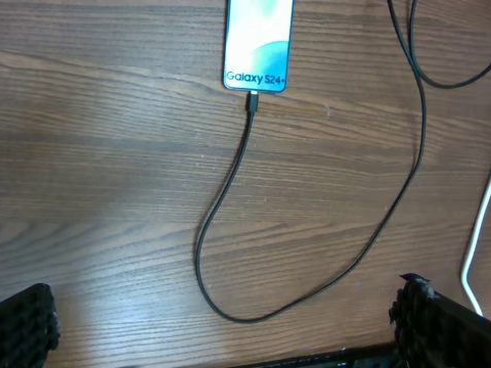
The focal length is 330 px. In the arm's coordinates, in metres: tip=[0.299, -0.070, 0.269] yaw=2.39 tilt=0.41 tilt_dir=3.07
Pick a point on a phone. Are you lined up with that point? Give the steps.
Phone: pixel (259, 25)
Going straight down, the gripper lands at: (130, 166)
Offset right in the image ≈ 0.140 m
Offset up in the image ≈ 0.150 m
Image right, in the arm's axes = (cos(yaw), sin(yaw)) = (cos(2.39), sin(2.39)) = (-0.731, 0.683)
Image up, in the arm's axes = (-sin(yaw), cos(yaw)) = (-0.683, -0.731)
Move = offset right · image right + offset up · image up = 0.140 · (-0.731, 0.683) + 0.150 · (-0.683, -0.731) = (-0.205, -0.014) m
Goal = tip + move = (0.299, -0.070) + (-0.205, -0.014) = (0.094, -0.084) m
Distance to move = √((-0.205)² + (-0.014)²) = 0.205 m
Lined up (within 0.02 m)? 0.205 ≥ 0.02, so no
